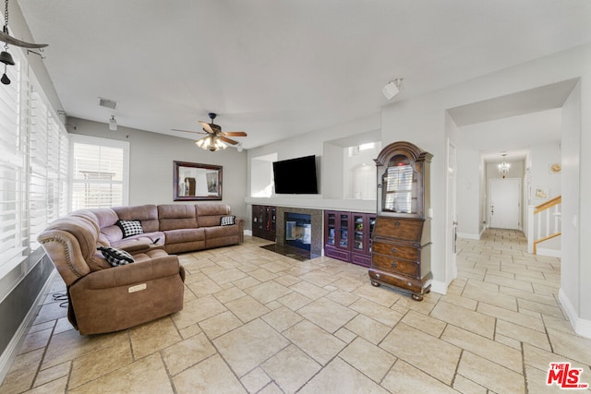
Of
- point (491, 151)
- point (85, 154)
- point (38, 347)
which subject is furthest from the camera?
point (491, 151)

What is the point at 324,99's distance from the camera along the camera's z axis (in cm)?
334

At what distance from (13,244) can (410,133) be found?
14.1ft

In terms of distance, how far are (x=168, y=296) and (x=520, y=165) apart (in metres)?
11.3

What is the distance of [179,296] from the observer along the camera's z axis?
7.58 ft

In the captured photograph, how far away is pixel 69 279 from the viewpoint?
6.01ft

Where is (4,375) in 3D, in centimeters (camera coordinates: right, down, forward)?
(-199, 122, 153)

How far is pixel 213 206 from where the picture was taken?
19.1ft

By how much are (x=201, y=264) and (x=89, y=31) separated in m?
3.33

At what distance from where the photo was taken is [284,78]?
9.07 feet

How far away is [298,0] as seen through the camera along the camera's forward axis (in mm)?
1635

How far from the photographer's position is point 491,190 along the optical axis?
28.6ft

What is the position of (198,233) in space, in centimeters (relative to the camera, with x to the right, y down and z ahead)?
(-212, 80, 486)

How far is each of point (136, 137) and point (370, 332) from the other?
19.0 ft

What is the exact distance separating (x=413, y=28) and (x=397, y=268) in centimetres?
256

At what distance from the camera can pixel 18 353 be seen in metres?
1.75

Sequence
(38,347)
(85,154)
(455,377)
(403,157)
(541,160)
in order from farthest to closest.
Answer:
(541,160)
(85,154)
(403,157)
(38,347)
(455,377)

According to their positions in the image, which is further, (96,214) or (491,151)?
(491,151)

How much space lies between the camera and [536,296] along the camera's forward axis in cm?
279

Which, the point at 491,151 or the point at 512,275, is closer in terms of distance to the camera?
the point at 512,275

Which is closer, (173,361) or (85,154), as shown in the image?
(173,361)

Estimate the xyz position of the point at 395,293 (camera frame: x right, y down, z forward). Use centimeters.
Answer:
(128, 124, 286)

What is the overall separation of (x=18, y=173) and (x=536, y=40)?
469 cm
